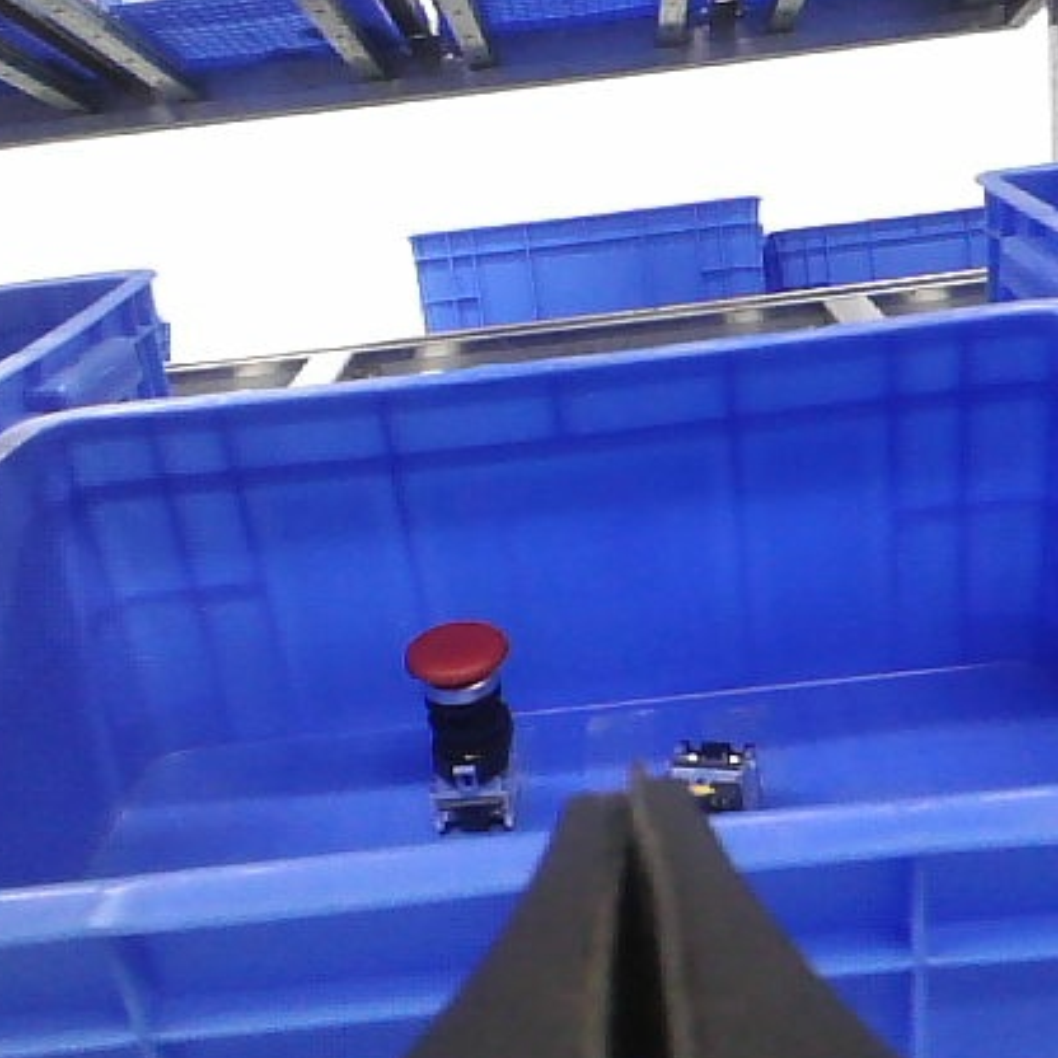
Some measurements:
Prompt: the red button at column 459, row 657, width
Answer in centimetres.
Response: 3.9 centimetres.

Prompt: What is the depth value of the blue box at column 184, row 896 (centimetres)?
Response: 21.6 centimetres.

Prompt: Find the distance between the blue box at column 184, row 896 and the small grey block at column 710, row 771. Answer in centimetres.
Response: 26.0 centimetres.

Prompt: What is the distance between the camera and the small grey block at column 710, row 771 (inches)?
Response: 17.7 inches.

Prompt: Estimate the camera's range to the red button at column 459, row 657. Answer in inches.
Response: 18.2 inches.

